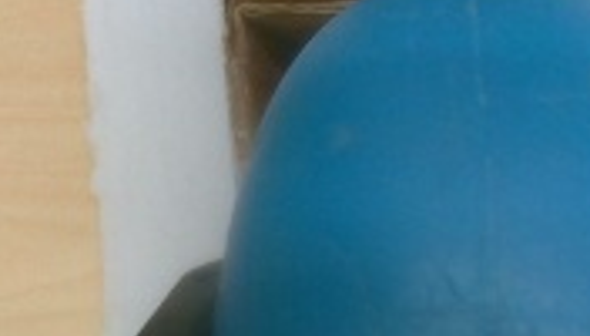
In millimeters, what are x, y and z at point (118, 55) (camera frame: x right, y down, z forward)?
(-82, -52, 370)

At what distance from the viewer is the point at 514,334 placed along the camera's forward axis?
6.4 centimetres

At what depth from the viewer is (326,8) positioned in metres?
0.166

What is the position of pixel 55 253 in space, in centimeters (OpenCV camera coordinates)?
(-12.2, 4.5, 39.0)

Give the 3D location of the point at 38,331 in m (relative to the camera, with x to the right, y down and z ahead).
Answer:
(-0.134, 0.086, 0.394)

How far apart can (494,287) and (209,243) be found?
0.296 meters

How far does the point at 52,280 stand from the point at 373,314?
0.352 meters

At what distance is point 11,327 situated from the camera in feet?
1.307

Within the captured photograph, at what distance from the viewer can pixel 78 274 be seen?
38.6cm

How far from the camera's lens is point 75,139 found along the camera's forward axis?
1.260 ft

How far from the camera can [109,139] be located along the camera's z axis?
1.220 feet

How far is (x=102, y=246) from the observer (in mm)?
377

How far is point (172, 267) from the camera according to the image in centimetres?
36.1

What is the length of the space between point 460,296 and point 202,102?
11.71 inches

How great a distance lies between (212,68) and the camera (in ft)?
1.160

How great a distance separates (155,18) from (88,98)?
0.174ft
